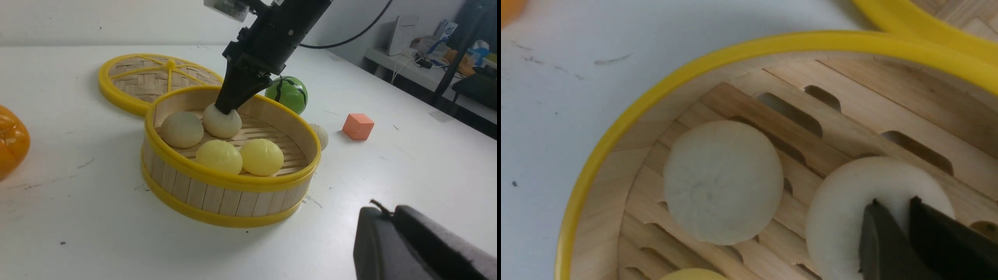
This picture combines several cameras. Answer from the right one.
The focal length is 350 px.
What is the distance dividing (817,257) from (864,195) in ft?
0.100

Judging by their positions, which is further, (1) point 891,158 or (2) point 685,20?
(2) point 685,20

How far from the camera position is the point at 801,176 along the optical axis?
16.4 centimetres

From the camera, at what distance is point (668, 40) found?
22.2cm

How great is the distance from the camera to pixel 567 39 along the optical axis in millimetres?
248

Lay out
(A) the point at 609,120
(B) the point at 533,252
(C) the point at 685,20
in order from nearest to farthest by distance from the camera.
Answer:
(C) the point at 685,20 < (A) the point at 609,120 < (B) the point at 533,252

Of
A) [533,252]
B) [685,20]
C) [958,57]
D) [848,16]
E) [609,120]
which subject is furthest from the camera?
[533,252]

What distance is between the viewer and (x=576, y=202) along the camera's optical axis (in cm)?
15.6

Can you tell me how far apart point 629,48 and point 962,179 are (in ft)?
0.670

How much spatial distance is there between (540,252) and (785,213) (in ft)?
0.706

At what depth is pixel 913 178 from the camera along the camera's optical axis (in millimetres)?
129

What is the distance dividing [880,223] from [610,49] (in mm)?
211

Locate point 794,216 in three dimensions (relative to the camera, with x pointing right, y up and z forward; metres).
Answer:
(0.017, -0.033, 0.164)

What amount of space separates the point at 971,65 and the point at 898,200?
51 mm

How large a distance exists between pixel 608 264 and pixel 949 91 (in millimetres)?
180

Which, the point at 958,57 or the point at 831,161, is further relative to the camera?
the point at 831,161

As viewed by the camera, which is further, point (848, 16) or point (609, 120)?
point (609, 120)

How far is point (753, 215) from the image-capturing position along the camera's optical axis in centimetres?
14.7

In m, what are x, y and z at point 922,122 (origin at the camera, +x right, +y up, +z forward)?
(0.068, 0.010, 0.144)

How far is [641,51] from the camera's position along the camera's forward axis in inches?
9.04

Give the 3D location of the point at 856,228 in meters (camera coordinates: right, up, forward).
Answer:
(0.036, -0.029, 0.127)

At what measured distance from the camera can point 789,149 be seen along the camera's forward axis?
163 millimetres

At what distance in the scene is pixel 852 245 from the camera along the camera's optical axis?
0.127 metres
